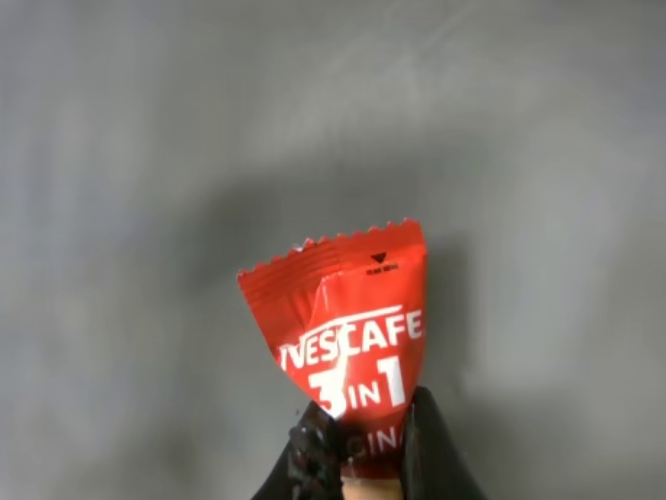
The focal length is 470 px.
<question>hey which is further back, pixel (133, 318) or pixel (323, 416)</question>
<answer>Pixel (133, 318).</answer>
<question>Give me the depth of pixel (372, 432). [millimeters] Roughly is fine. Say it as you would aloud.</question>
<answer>Seventy-eight millimetres.</answer>
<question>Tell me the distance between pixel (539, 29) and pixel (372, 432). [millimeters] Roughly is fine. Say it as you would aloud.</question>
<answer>Eighty-nine millimetres.</answer>
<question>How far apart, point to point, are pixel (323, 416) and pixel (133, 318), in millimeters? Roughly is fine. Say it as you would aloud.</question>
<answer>Seventy millimetres.</answer>
